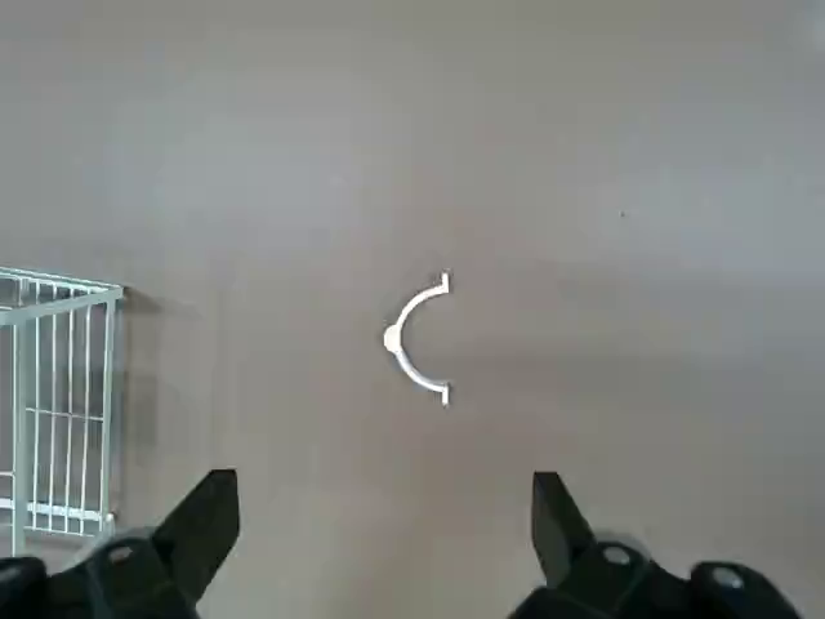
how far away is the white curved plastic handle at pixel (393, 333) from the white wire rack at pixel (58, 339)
402 millimetres

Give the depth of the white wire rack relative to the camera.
594 millimetres

